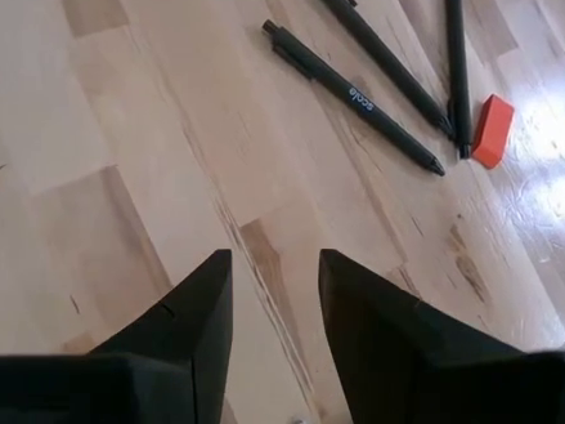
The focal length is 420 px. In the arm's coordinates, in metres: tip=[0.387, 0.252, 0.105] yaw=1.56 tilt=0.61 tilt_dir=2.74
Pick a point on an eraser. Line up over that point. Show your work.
Eraser: pixel (492, 133)
Where the gripper would land: (208, 269)
Error right in the image ≈ 0.193 m
Error up in the image ≈ 0.092 m
Image right, in the arm's axes = (cos(yaw), sin(yaw)) = (cos(1.56), sin(1.56)) = (0.011, 1.000)
Image up, in the arm's axes = (-sin(yaw), cos(yaw)) = (-1.000, 0.011)
Move = error right × image right + error up × image up = 0.193 × (0.011, 1.000) + 0.092 × (-1.000, 0.011) = (-0.090, 0.194) m
New position = tip + move = (0.387, 0.252) + (-0.090, 0.194) = (0.297, 0.446) m
Distance to move = √((-0.090)² + 0.194²) = 0.214 m
Lined up to begin with (within 0.02 m)? 0.214 ≥ 0.02, so no
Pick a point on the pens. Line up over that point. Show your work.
Pens: pixel (350, 96)
Where the gripper would land: (208, 269)
Error right in the image ≈ 0.083 m
Error up in the image ≈ 0.103 m
Image right, in the arm's axes = (cos(yaw), sin(yaw)) = (cos(1.56), sin(1.56)) = (0.011, 1.000)
Image up, in the arm's axes = (-sin(yaw), cos(yaw)) = (-1.000, 0.011)
Move = error right × image right + error up × image up = 0.083 × (0.011, 1.000) + 0.103 × (-1.000, 0.011) = (-0.102, 0.084) m
New position = tip + move = (0.387, 0.252) + (-0.102, 0.084) = (0.285, 0.336) m
Distance to move = √((-0.102)² + 0.084²) = 0.132 m
Lined up to begin with (within 0.02 m)? 0.132 ≥ 0.02, so no
